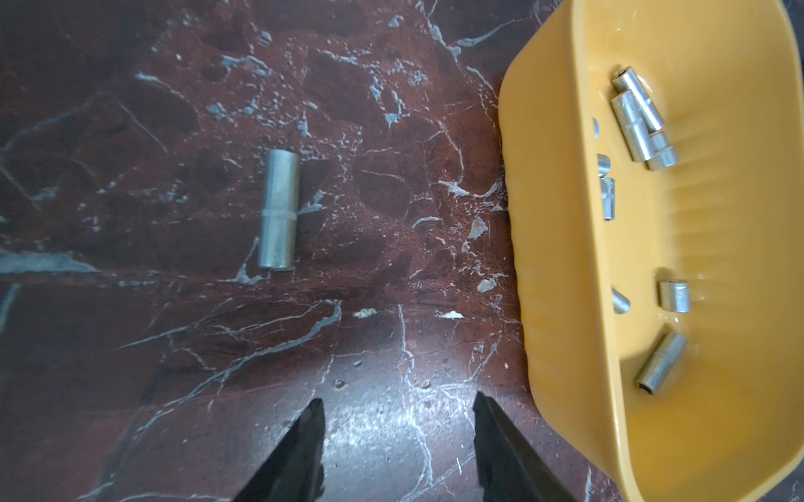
Q: From where the fingers are now, what move reaches the slim socket at pixel (x=626, y=80)? Give all three directions.
A: 152 millimetres to the right, then 98 millimetres up, then 154 millimetres forward
Q: Relative to the gripper, is the thin socket at pixel (x=666, y=356) on the left? Reply YES or NO.
A: NO
Q: From the tips of the fingers, how far forward along the approach axis is the thin socket at pixel (x=666, y=356)?
A: 82 millimetres
